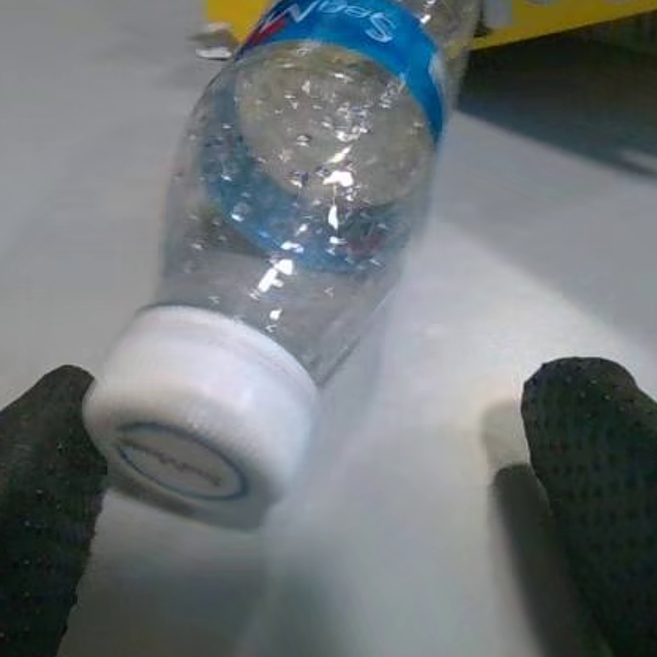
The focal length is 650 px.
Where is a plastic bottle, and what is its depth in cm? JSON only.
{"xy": [308, 207], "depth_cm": 9.7}
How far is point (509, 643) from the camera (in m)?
0.089
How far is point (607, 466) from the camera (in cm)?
7.6
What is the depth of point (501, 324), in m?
0.132
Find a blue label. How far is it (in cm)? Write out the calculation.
Position in the image: (346, 33)
Edge pixels: (268, 10), (443, 83)
Size in the image = √((443 − 268)² + (83 − 10)²) = 190 px
Physical size ≈ 3.5 cm
Depth = focal length × physical size ÷ size in the image = 650 × 3.5 ÷ 190 = 12.0 cm
